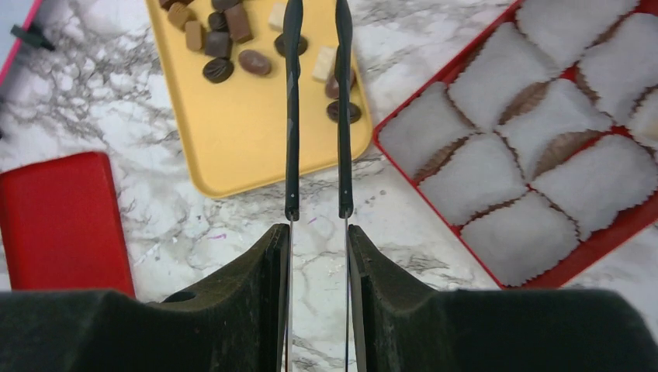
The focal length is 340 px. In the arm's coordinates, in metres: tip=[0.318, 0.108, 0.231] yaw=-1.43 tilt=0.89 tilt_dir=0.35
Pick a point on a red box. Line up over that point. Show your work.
Red box: at (636, 217)
Spot straight below the gripper: (376, 203)
Gap right in the picture ≈ 0.216 m
Gap up in the picture ≈ -0.007 m
Picture right, in the arm's axes = (cos(yaw), sin(yaw)) = (cos(-1.43), sin(-1.43)) = (0.140, -0.990)
Picture up, in the arm's axes = (-sin(yaw), cos(yaw)) = (0.990, 0.140)
Move = gap right × picture right + gap up × picture up = 0.216 × (0.140, -0.990) + (-0.007) × (0.990, 0.140) = (0.023, -0.215) m
Goal = tip + move = (0.318, 0.108) + (0.023, -0.215) = (0.341, -0.107) m
Distance to move = √(0.023² + (-0.215)²) = 0.216 m
Lined up to begin with (within 0.02 m)? 0.216 ≥ 0.02, so no
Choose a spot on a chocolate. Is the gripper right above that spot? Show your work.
Chocolate: at (218, 69)
Spot straight below the gripper: (376, 203)
Gap right in the picture ≈ -0.174 m
Gap up in the picture ≈ 0.151 m
Picture right, in the arm's axes = (cos(yaw), sin(yaw)) = (cos(-1.43), sin(-1.43)) = (0.140, -0.990)
Picture up, in the arm's axes = (-sin(yaw), cos(yaw)) = (0.990, 0.140)
Move = gap right × picture right + gap up × picture up = -0.174 × (0.140, -0.990) + 0.151 × (0.990, 0.140) = (0.125, 0.193) m
Goal = tip + move = (0.318, 0.108) + (0.125, 0.193) = (0.443, 0.301) m
Distance to move = √(0.125² + 0.193²) = 0.230 m
Lined up (within 0.02 m)? 0.230 ≥ 0.02, so no
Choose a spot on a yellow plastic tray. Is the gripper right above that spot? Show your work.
Yellow plastic tray: at (229, 112)
Spot straight below the gripper: (376, 203)
Gap right in the picture ≈ -0.170 m
Gap up in the picture ≈ 0.105 m
Picture right, in the arm's axes = (cos(yaw), sin(yaw)) = (cos(-1.43), sin(-1.43)) = (0.140, -0.990)
Picture up, in the arm's axes = (-sin(yaw), cos(yaw)) = (0.990, 0.140)
Move = gap right × picture right + gap up × picture up = -0.170 × (0.140, -0.990) + 0.105 × (0.990, 0.140) = (0.080, 0.183) m
Goal = tip + move = (0.318, 0.108) + (0.080, 0.183) = (0.398, 0.291) m
Distance to move = √(0.080² + 0.183²) = 0.200 m
Lined up (within 0.02 m)? 0.200 ≥ 0.02, so no
